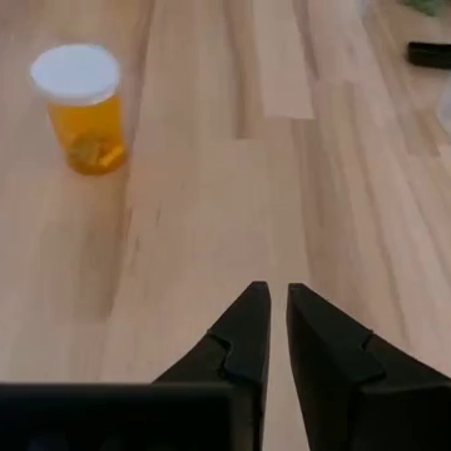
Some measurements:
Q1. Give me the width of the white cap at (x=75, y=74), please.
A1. 4.5 cm

